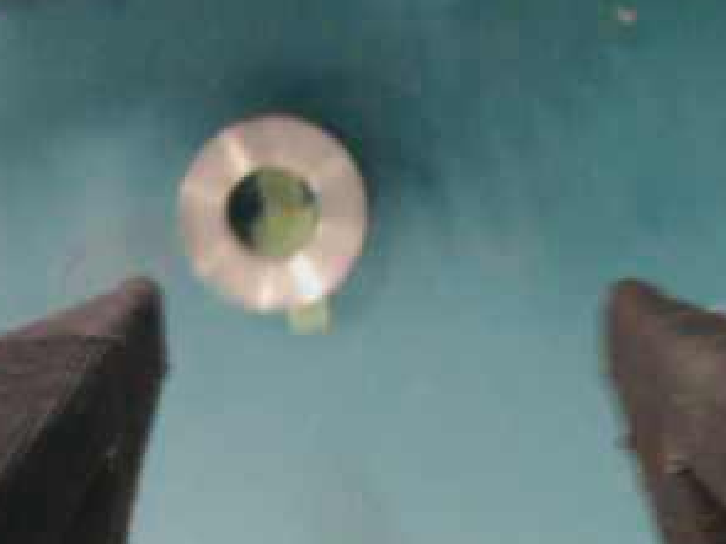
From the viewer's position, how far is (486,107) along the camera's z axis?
8.21 inches

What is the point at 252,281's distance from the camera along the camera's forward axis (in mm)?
205

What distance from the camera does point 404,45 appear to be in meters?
0.207

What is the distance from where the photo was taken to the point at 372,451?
21.2cm

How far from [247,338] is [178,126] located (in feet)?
0.095

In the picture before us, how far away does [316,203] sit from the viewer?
0.675 feet

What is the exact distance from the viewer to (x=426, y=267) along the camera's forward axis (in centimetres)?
21.0

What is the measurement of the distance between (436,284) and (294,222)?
20 millimetres

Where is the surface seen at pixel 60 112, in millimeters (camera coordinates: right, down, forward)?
(-39, -21, 206)

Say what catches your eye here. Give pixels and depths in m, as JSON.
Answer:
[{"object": "washer", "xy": [271, 210], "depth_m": 0.208}]

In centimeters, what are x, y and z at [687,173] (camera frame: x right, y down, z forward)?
(4.2, -1.3, 21.0)

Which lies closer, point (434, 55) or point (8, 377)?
point (8, 377)

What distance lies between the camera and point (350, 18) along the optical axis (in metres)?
0.207

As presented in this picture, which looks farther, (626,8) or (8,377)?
(626,8)

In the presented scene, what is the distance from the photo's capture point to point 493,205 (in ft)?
0.688

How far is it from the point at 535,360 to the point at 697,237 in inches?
1.05
